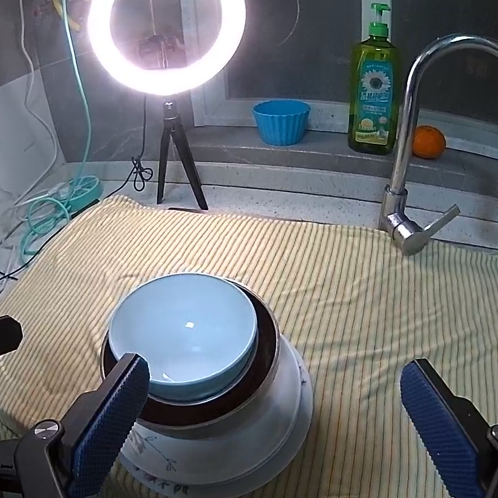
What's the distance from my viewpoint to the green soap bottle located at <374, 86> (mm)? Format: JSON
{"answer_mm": 513}
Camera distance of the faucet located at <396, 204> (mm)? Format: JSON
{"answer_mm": 474}
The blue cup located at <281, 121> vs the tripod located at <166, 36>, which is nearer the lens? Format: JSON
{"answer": "tripod"}
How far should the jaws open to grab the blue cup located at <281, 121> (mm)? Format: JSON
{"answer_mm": 100}
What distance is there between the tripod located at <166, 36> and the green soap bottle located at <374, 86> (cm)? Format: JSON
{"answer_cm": 36.6}
